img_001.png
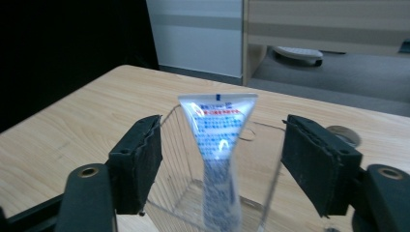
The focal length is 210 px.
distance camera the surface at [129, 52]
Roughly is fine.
137 cm

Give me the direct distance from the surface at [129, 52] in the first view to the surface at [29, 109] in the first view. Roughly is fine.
64 cm

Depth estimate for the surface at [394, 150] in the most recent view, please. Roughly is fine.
29 cm

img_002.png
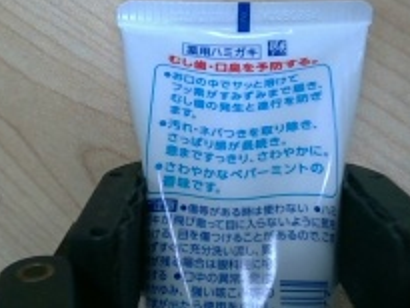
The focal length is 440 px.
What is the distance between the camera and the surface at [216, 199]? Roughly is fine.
8 cm

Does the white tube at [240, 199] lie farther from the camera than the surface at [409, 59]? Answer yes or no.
No

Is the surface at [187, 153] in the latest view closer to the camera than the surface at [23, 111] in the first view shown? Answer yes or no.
Yes

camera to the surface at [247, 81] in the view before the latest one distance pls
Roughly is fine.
142 cm

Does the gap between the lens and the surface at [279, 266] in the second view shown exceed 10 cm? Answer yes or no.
No

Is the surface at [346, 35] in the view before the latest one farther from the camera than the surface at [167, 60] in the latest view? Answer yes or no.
Yes

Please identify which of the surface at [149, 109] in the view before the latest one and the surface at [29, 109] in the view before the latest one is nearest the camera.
The surface at [149, 109] in the view before the latest one

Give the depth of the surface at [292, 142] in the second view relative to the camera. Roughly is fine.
9 cm

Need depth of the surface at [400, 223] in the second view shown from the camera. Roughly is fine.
7 cm

